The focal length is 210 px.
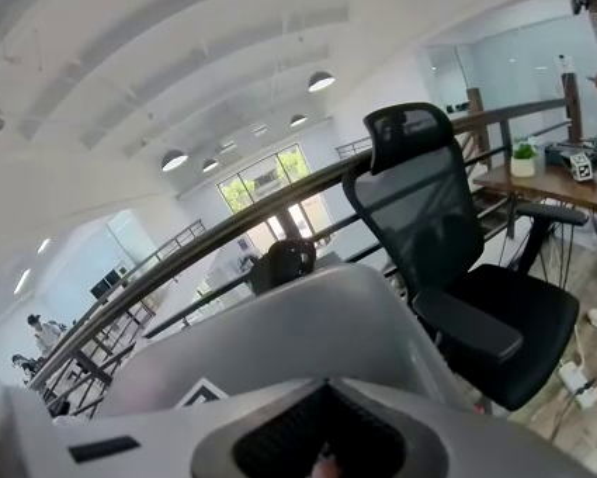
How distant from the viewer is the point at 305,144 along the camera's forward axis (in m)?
6.658

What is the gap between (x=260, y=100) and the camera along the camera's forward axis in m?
5.405

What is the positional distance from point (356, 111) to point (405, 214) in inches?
227.15

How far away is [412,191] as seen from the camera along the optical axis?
620 mm

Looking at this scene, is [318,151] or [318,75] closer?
[318,75]

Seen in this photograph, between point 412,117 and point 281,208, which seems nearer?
point 412,117

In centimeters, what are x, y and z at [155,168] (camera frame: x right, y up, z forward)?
(-398.1, 204.0, 543.7)

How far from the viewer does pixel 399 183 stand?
612 millimetres

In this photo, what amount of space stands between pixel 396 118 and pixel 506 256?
1198mm

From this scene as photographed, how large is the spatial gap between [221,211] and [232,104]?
319.2 centimetres

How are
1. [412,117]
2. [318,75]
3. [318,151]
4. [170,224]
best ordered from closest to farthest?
[412,117], [318,75], [170,224], [318,151]

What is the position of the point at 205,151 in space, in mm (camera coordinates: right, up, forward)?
(-2698, 2569, 5944)

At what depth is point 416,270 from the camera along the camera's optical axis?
63.8cm

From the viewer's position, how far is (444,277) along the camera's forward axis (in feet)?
2.175

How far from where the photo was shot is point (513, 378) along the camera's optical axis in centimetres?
29.7

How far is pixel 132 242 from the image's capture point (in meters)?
4.743

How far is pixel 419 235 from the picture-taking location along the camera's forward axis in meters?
0.631

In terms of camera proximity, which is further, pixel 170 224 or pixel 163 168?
pixel 170 224

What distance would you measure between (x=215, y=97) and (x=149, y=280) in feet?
16.842

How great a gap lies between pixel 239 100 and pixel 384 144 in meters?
5.755

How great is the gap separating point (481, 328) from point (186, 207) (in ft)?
25.179

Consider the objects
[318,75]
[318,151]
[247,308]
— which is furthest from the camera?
[318,151]

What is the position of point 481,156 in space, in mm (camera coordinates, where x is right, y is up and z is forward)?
(980, 498, 904)
